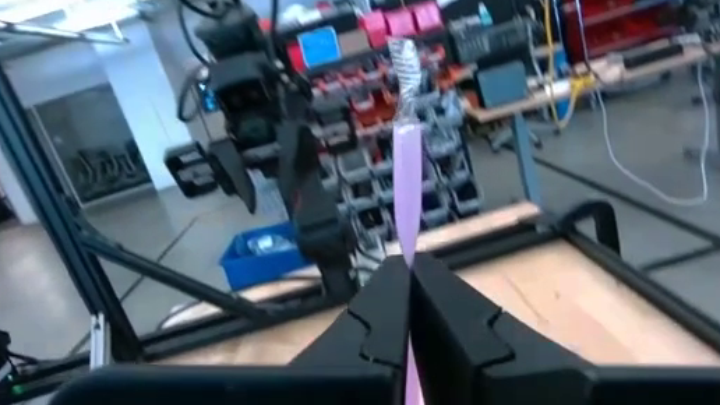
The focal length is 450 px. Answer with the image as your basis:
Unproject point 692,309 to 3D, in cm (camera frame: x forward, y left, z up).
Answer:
(47.4, -35.0, -11.2)

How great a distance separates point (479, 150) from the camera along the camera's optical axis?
13.829ft

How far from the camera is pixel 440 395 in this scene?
0.255 feet

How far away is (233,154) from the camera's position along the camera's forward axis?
0.418 metres

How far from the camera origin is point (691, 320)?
465 mm

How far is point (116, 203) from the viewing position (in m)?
5.258

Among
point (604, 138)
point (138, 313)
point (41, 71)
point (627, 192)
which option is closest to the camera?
point (627, 192)

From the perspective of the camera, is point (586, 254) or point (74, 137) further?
point (74, 137)

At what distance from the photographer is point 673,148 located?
10.040 feet

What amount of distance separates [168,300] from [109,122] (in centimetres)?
297.9

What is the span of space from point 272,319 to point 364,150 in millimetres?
1660

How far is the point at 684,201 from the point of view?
2.380m

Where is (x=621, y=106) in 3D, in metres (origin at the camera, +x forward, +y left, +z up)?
(4.322, -2.523, 0.922)

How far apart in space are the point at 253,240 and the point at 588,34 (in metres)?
3.603

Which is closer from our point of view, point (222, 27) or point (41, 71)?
point (222, 27)

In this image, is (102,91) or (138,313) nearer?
(138,313)

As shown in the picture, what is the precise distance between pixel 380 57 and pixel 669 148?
7.359ft

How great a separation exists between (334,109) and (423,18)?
6.217 ft

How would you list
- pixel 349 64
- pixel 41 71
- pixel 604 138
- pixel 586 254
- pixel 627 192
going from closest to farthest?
pixel 586 254
pixel 349 64
pixel 627 192
pixel 604 138
pixel 41 71

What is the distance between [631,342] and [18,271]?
5.108 metres

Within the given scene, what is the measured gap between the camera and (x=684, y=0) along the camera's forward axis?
8.515 feet

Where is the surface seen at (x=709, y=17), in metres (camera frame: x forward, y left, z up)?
(2.493, -1.957, 1.036)

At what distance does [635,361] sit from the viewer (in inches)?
17.87
